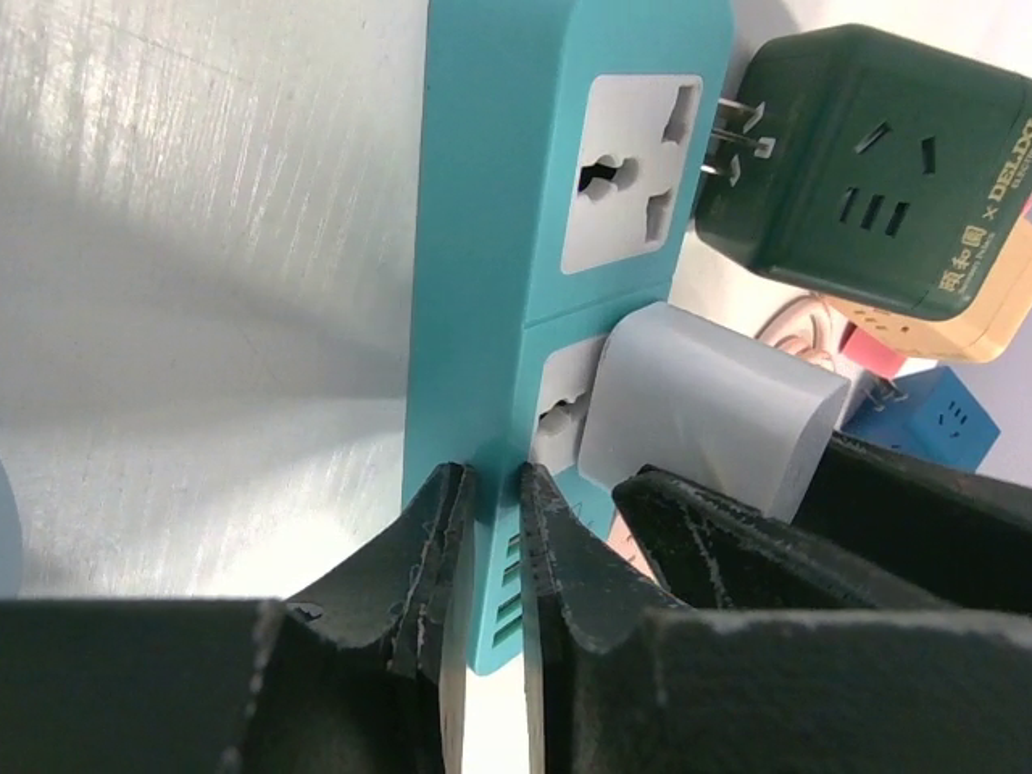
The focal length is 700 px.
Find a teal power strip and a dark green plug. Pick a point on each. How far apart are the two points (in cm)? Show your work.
Teal power strip: at (570, 81), depth ≈ 10.5 cm
Dark green plug: at (869, 216), depth ≈ 16.3 cm
Difference across the image ≈ 7.6 cm
Depth difference = 16.3 - 10.5 = 5.8 cm
Straight-line distance = √(difference across the image² + depth difference²) = √(7.6² + 5.8²) = 9.6 cm
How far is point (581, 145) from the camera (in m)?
0.114
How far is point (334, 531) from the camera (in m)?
0.154
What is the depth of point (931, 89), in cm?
15.2
